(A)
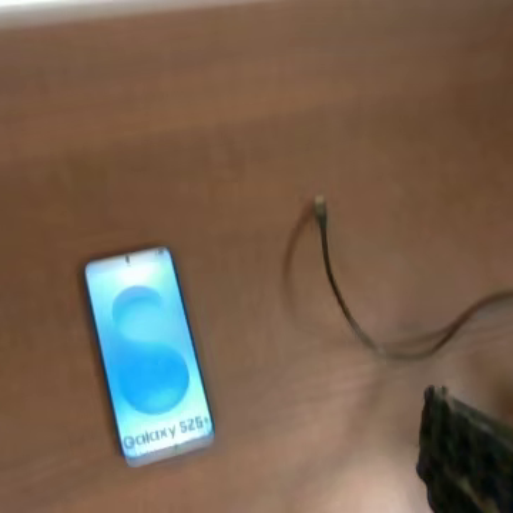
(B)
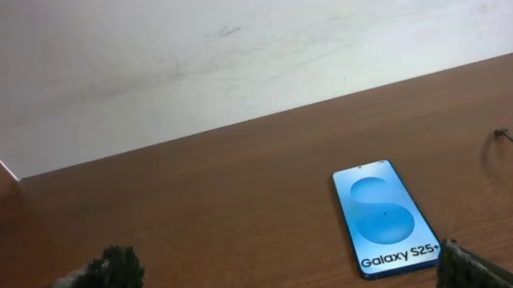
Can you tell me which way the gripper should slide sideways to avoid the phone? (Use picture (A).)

right

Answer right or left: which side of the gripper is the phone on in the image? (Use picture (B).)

right

